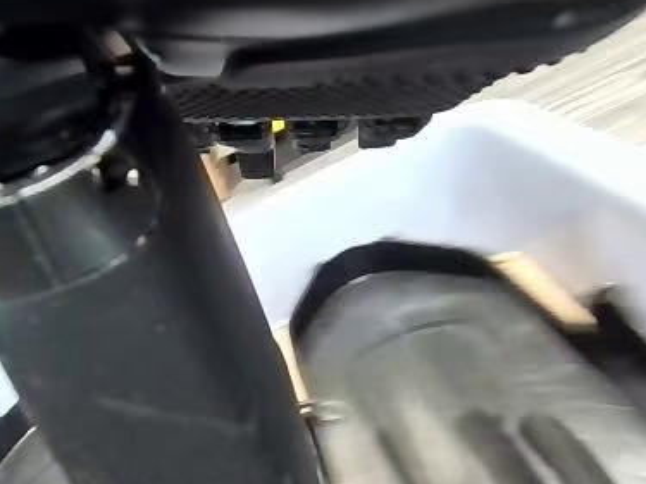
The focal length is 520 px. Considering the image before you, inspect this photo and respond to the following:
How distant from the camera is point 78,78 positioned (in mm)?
57

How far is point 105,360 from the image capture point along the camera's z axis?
6.5 centimetres

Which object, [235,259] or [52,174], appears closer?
[52,174]

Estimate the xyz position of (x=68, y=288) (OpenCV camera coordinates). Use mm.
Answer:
(-31, 5, 59)

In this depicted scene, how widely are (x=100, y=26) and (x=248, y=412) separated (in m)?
0.056

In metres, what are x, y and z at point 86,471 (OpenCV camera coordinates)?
(-0.035, 0.033, 0.073)

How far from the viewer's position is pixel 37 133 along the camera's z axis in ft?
0.188

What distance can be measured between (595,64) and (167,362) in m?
1.655

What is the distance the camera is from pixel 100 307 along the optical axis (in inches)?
2.41

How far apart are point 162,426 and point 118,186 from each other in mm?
35

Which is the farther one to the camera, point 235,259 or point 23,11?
point 235,259

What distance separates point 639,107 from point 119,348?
1.386m

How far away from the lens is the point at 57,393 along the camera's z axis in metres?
0.066

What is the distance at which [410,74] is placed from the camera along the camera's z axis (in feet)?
0.225

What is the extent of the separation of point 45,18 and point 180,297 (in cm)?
3.6

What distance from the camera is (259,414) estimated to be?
0.262 feet

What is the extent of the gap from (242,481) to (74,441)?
26 millimetres

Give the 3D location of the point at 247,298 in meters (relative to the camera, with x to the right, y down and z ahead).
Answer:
(-0.012, 0.009, 0.080)

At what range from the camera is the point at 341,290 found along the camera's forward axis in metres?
0.318

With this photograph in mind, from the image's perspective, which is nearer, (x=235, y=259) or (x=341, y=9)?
(x=341, y=9)

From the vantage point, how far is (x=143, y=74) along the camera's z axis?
64mm
